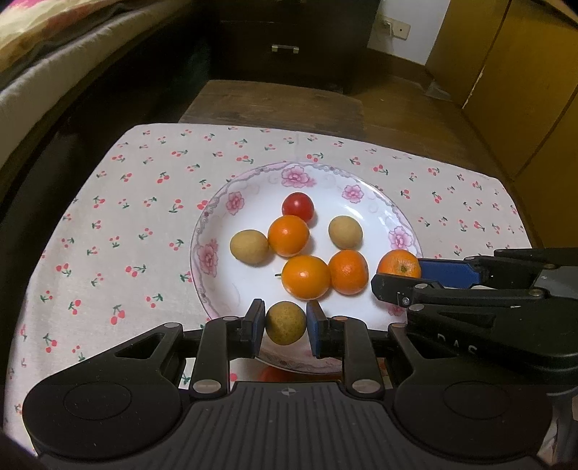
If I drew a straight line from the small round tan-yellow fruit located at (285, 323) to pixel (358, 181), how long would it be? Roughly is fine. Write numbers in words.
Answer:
sixteen centimetres
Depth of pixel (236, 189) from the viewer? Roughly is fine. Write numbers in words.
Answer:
twenty-three centimetres
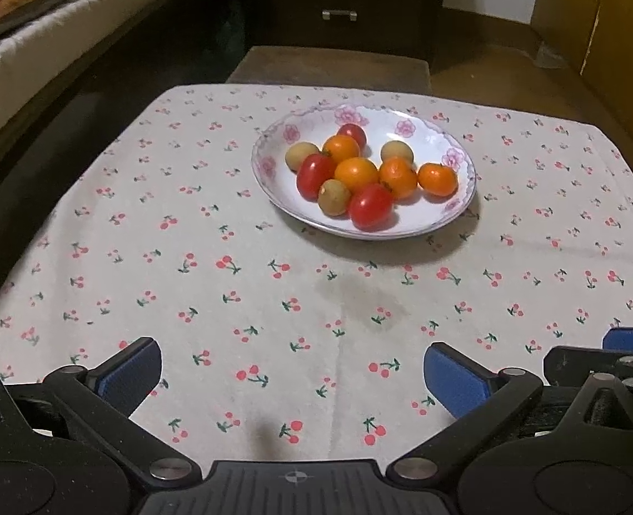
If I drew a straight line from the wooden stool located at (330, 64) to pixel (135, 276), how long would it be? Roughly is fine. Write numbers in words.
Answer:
forty-two centimetres
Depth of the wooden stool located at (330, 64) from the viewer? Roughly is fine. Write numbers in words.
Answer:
fifty-five centimetres
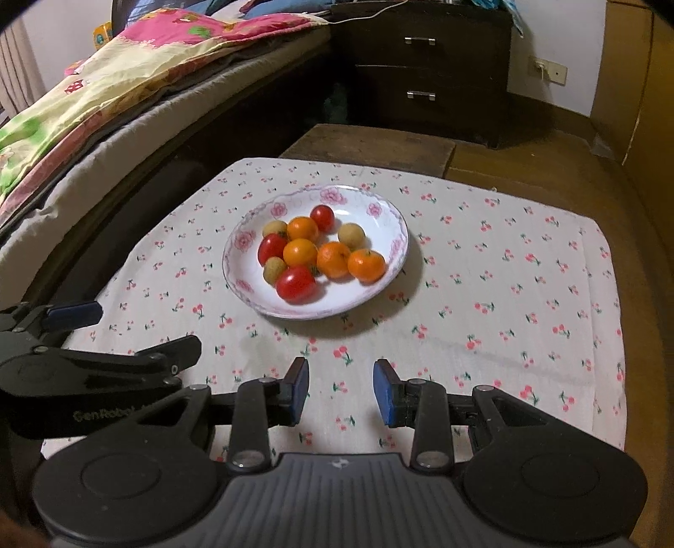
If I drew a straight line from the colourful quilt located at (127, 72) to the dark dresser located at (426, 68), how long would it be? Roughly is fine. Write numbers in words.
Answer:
eighty-three centimetres
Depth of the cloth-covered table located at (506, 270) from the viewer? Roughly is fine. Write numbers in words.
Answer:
twenty-nine centimetres
